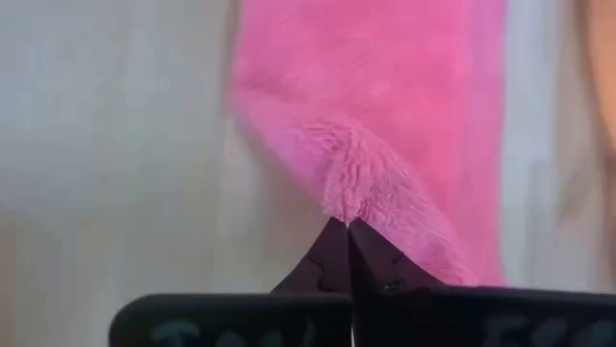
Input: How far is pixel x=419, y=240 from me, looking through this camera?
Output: 0.156 m
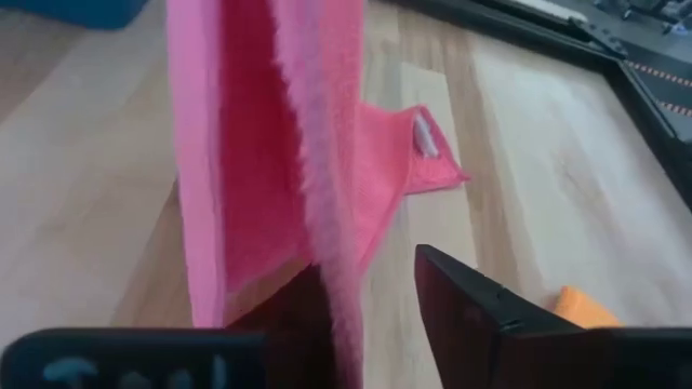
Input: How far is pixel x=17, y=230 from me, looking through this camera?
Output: 0.148 m
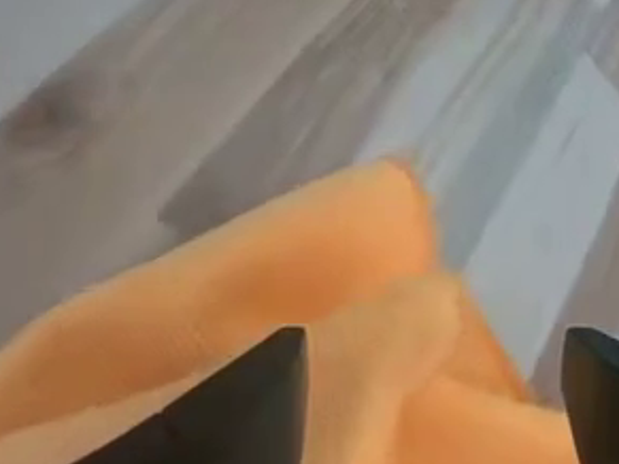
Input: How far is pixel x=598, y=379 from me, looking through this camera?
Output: 0.089 m
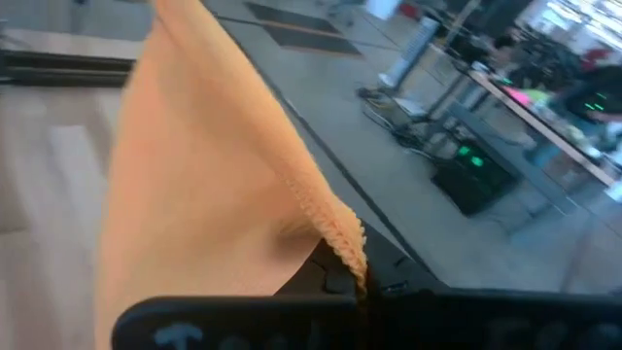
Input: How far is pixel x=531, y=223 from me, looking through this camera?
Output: 2.666 m
